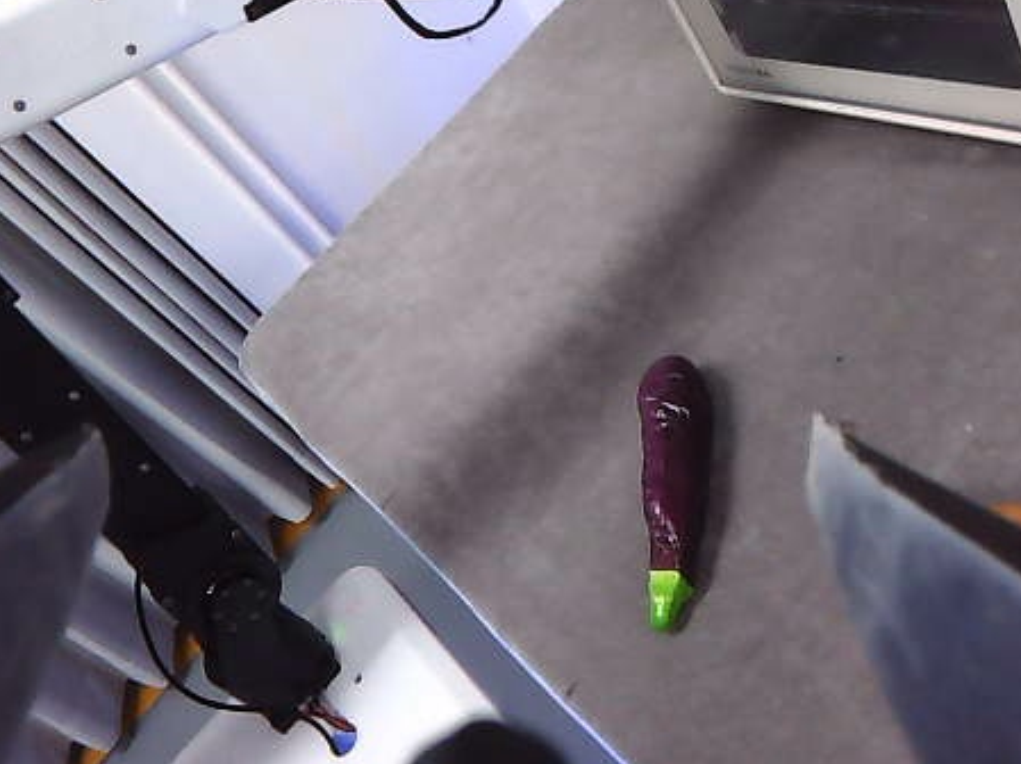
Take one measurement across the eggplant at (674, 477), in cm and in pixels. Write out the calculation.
Actual span ≈ 16.3 cm
Edge pixels: (674, 355), (674, 628)
Span in the image = 628 − 355 = 273 px
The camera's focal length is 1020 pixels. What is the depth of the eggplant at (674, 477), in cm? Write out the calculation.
Distance from the camera = focal length × actual span ÷ span in the image = 1020 × 16.3 ÷ 273 = 60.9 cm
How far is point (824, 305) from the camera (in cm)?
64.5
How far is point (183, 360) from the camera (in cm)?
170.6
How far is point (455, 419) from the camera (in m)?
0.763
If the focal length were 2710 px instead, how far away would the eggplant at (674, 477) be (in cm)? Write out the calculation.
Distance from the camera = focal length × actual span ÷ span in the image = 2710 × 16.3 ÷ 273 = 161.8 cm
